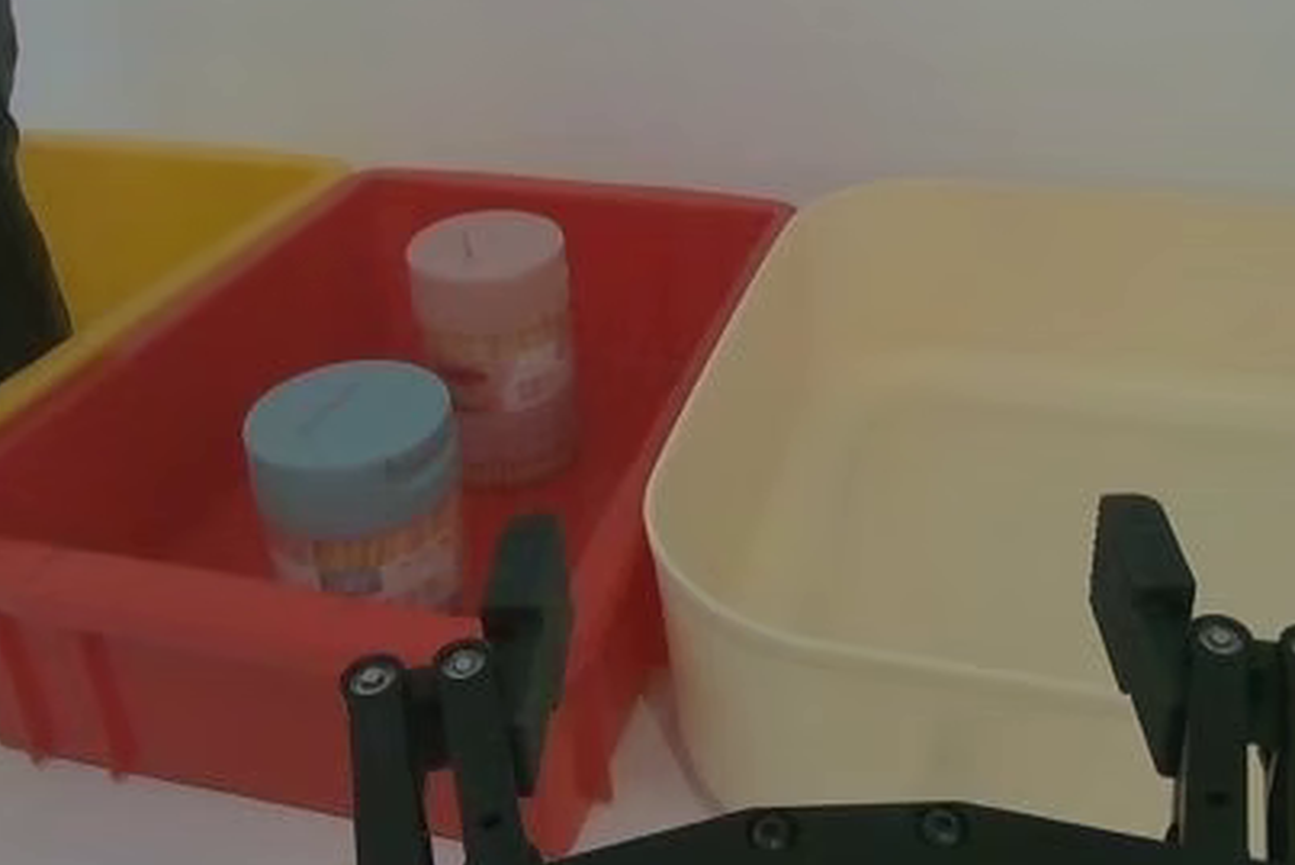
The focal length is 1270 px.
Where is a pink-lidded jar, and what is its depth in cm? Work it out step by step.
Position in the image: (490, 336)
Edge pixels: (482, 210), (512, 482)
Apparent span = sqrt((512 - 482)**2 + (482 - 210)**2) = 274 px
True span ~ 8.9 cm
Distance from the camera = focal length * true span / apparent span = 1270 * 8.9 / 274 = 41.3 cm
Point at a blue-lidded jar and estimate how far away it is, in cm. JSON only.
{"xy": [358, 480], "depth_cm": 29.7}
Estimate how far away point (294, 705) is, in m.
0.282
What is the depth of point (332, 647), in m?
0.257
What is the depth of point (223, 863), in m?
0.292
